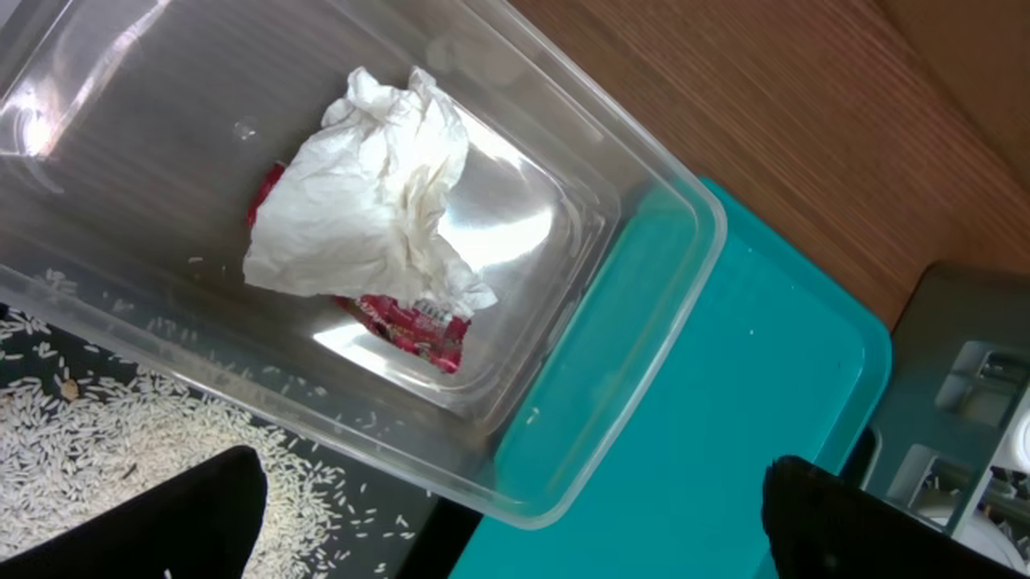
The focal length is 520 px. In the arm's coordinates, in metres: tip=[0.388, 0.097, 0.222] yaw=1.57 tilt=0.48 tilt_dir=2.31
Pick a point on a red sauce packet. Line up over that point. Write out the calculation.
Red sauce packet: at (420, 328)
Spot straight below the gripper: (388, 309)
Offset right in the image ≈ 0.017 m
Offset up in the image ≈ -0.011 m
Image right, in the arm's axes = (cos(yaw), sin(yaw)) = (cos(1.57), sin(1.57)) = (0.001, 1.000)
Image up, in the arm's axes = (-sin(yaw), cos(yaw)) = (-1.000, 0.001)
Move = offset right · image right + offset up · image up = 0.017 · (0.001, 1.000) + (-0.011) · (-1.000, 0.001) = (0.011, 0.017) m
Target = tip + move = (0.388, 0.097) + (0.011, 0.017) = (0.399, 0.114) m
Distance to move = √(0.011² + 0.017²) = 0.02025 m
Lined up before moving (within 0.02 m)? 0.02025 ≥ 0.02, so no
